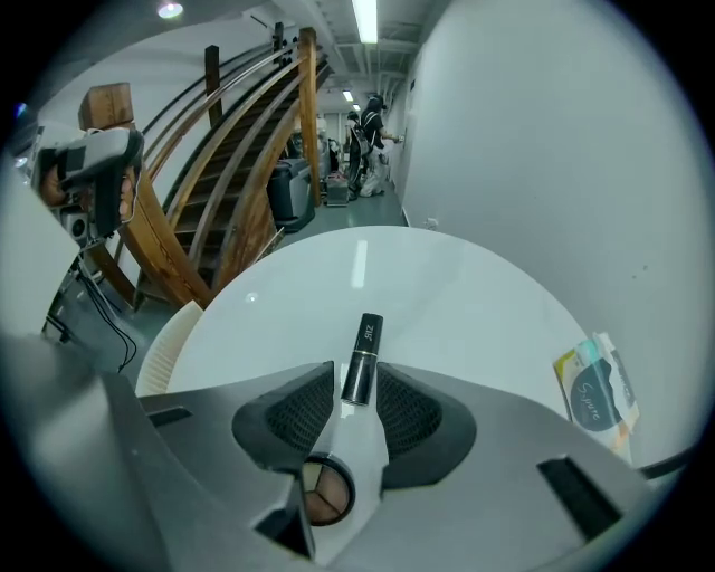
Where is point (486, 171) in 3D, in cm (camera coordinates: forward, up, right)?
(49.6, 43.9, 50.8)

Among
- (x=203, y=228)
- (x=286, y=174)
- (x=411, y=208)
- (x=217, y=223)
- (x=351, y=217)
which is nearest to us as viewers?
(x=203, y=228)

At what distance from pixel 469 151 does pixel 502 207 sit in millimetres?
392

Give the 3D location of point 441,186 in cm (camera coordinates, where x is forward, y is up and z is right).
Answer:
(92.7, 61.9, 53.9)

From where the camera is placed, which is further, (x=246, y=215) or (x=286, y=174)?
(x=286, y=174)

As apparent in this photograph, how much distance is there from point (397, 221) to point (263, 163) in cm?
156.8

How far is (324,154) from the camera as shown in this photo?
2.136 meters

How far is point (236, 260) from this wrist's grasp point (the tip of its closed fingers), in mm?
1268

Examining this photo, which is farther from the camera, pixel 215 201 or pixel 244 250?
pixel 244 250

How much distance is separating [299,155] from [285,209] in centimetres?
112.7

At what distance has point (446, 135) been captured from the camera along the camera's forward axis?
794 millimetres

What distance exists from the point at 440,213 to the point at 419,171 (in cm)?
77.6

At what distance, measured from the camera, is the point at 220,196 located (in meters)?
0.704

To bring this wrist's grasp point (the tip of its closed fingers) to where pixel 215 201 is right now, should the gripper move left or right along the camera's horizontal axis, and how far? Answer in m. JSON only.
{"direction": "left", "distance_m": 0.739}

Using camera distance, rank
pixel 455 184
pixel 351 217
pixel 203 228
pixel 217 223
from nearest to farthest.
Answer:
1. pixel 203 228
2. pixel 455 184
3. pixel 217 223
4. pixel 351 217

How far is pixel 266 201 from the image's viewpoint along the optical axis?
1.281 metres

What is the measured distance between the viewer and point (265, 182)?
1197mm

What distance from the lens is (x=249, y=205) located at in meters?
1.073

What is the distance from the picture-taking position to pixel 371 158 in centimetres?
219.2

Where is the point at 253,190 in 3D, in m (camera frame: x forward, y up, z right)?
(1.069, 0.703, -0.793)

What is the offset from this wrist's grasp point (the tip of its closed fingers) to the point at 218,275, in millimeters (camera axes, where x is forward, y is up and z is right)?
(776, 100, -863)

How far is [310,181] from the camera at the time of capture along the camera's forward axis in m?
1.681

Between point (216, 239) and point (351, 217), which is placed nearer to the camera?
point (216, 239)

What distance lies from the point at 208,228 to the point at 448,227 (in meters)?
1.276

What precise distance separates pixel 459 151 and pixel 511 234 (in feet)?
1.976

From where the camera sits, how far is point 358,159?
7.135 feet
